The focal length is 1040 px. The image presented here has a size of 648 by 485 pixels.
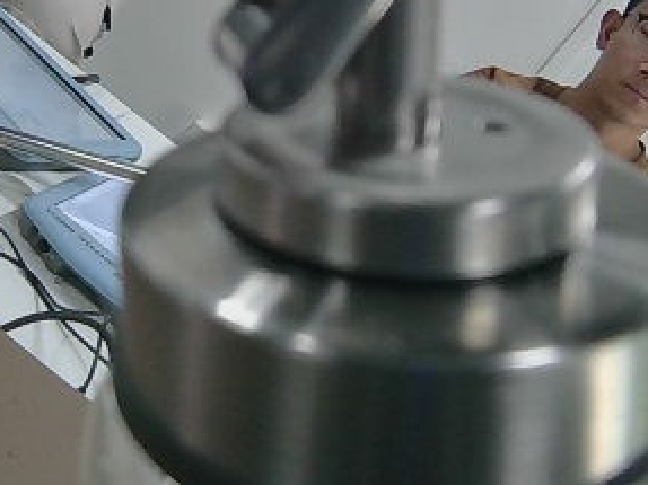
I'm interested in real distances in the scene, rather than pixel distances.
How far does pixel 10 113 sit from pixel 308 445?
2.812 feet

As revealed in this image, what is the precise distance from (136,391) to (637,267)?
0.106 m

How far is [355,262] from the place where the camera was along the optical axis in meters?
0.192

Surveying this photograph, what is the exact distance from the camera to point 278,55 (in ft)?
0.629

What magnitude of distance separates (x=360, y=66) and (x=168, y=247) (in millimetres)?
53

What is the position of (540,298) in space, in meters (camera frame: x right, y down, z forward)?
(0.040, 0.010, 0.199)

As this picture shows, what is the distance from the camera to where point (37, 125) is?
3.276 ft

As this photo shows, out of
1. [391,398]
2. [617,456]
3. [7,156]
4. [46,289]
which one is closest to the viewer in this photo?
[391,398]

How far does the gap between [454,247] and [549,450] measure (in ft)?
0.127

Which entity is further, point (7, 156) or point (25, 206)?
point (7, 156)

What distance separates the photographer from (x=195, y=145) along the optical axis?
0.249 m

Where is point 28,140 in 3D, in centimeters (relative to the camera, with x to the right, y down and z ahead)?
(-26.1, -8.9, 90.4)

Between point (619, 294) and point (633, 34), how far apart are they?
143.5 cm

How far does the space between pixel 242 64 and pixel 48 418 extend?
1.332 ft

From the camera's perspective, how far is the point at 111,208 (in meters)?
0.958

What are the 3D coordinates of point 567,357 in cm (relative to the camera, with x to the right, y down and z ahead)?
(4.3, 2.0, 19.0)

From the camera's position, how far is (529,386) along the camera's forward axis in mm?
186

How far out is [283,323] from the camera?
0.616 ft

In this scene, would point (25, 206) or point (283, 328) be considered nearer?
point (283, 328)

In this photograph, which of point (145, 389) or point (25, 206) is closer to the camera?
point (145, 389)

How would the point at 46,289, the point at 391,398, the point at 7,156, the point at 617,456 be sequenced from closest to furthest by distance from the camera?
the point at 391,398
the point at 617,456
the point at 46,289
the point at 7,156

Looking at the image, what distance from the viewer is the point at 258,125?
215 millimetres

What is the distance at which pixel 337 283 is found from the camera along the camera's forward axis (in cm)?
19.6
